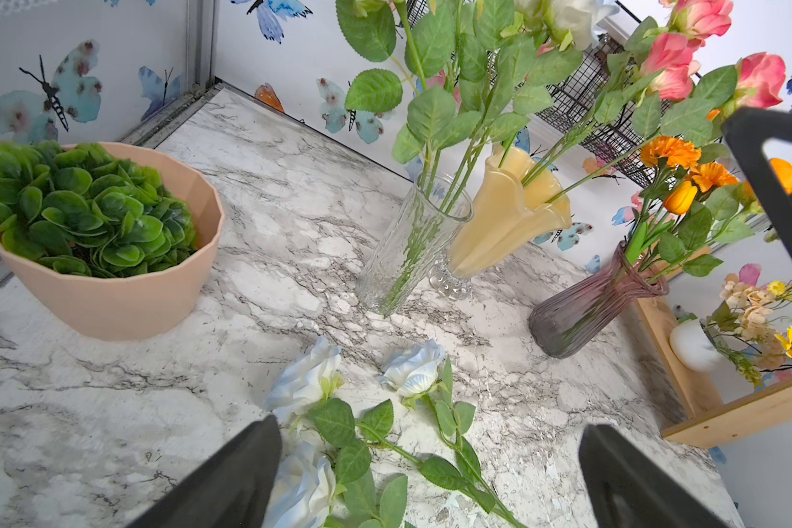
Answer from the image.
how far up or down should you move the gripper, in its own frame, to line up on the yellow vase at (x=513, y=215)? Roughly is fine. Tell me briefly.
Go 6 centimetres down.

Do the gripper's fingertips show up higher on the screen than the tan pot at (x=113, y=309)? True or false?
False.

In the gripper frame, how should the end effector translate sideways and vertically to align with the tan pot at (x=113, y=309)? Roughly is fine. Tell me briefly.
Move 25 centimetres to the left and 6 centimetres down.

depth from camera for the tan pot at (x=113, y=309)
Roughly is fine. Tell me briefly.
Close to 25 centimetres.

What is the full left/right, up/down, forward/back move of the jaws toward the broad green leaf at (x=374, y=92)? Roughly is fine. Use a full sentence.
It needs 5 centimetres to the left, 8 centimetres up and 24 centimetres forward.

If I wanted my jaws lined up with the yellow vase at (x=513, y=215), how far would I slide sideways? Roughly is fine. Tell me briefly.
Around 11 centimetres to the right.

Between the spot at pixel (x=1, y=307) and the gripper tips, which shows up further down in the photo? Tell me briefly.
In the photo, the gripper tips appear further down.

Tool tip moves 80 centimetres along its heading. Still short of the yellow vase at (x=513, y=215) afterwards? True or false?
false

